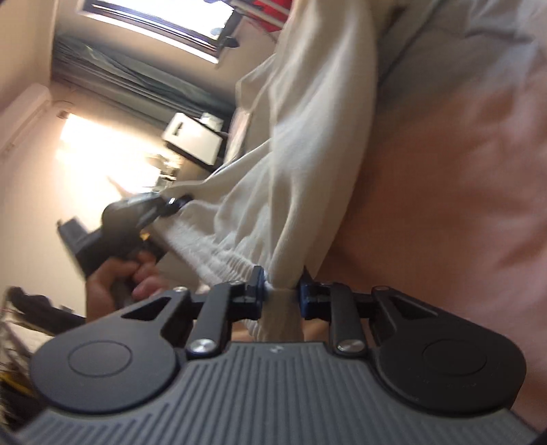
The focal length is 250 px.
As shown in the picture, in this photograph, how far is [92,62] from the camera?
151.8cm

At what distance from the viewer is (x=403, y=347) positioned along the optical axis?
0.053 metres

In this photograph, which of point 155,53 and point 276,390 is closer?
point 276,390

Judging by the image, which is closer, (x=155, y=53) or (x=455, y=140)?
(x=455, y=140)

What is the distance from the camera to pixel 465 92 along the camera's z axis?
133mm

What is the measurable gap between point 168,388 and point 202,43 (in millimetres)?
2212

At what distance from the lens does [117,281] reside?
265 mm

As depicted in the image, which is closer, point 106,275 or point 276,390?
point 276,390

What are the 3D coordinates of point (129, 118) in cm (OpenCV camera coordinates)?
(-146.6, -96.0, 205.2)

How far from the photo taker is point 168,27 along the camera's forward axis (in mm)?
1490

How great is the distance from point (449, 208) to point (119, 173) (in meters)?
2.187

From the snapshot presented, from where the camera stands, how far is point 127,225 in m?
0.271

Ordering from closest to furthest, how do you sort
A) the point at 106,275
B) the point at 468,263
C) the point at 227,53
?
1. the point at 468,263
2. the point at 106,275
3. the point at 227,53

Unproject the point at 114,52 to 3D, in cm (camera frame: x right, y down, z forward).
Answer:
(-146.1, -145.2, 154.8)

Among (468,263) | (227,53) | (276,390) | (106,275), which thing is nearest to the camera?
(276,390)

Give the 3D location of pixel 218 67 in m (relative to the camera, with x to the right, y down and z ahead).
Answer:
(-0.471, -1.169, 1.717)

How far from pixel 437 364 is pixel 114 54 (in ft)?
8.515

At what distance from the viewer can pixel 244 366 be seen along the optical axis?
0.052m

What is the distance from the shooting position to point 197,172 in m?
1.597

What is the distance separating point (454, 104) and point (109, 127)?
2.543 metres

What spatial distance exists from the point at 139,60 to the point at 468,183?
7.908ft

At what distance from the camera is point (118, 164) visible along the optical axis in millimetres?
1799

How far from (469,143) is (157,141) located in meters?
2.466
